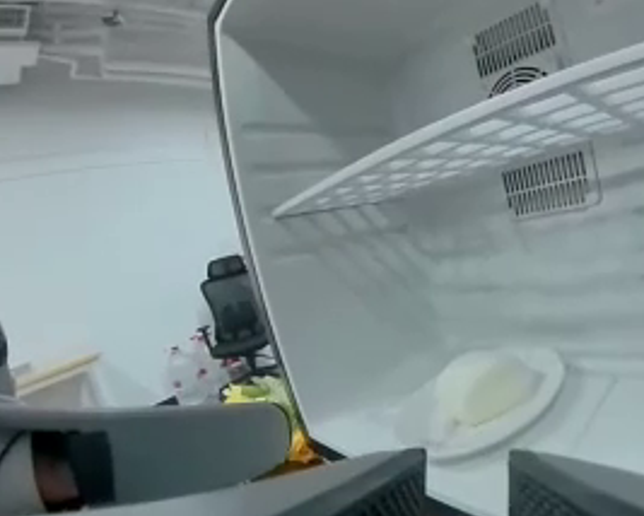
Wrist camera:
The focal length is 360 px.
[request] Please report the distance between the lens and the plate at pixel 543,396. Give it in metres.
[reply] Approx. 0.235 metres
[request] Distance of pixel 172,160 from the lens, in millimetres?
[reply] Approx. 3793 millimetres
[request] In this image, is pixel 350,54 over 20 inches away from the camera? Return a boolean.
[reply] False
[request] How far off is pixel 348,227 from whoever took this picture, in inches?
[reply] Approx. 15.6 inches
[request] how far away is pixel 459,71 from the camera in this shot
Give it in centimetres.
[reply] Approx. 35.2 centimetres
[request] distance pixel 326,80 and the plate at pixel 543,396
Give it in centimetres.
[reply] Approx. 38.5 centimetres
